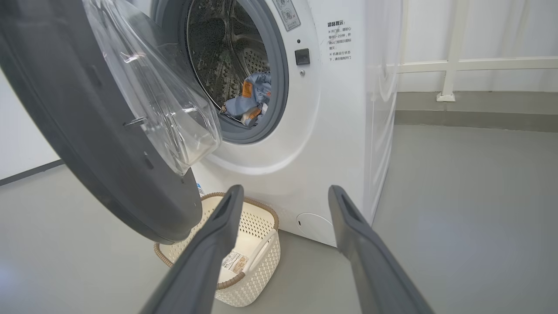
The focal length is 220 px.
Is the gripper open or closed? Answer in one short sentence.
The gripper is open.
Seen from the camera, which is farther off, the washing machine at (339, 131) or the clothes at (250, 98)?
the clothes
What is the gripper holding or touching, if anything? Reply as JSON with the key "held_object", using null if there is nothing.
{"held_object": null}
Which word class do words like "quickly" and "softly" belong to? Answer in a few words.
They are adverbs
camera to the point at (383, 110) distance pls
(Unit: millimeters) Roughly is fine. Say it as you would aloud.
four hundred twelve millimetres
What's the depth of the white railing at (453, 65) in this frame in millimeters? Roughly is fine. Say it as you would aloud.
seven hundred sixty-one millimetres
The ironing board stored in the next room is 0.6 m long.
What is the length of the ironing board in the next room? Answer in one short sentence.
The ironing board is 0.6 m long.
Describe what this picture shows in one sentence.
A gripper is in front of a white front-loading washing machine with its door open and some laundry inside, with a light-coloured basket on the grey floor below.
